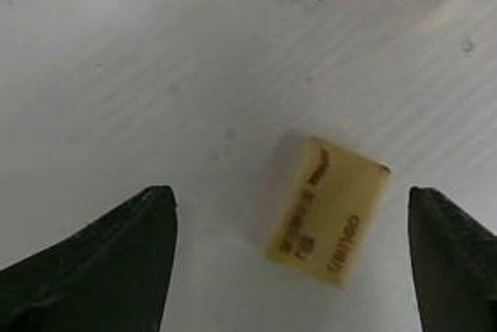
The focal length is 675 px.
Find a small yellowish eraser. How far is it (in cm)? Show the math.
Position in the image: (331, 207)
Endpoints: (299, 271), (348, 150)
Span in the image = √((348 − 299)² + (271 − 150)²) = 131 px
Real span ≈ 3.2 cm
Distance = focal length × real span ÷ span in the image = 675 × 3.2 ÷ 131 = 16.5 cm
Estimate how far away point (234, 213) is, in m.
0.174
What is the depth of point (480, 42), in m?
0.184
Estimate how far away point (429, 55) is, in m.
0.182
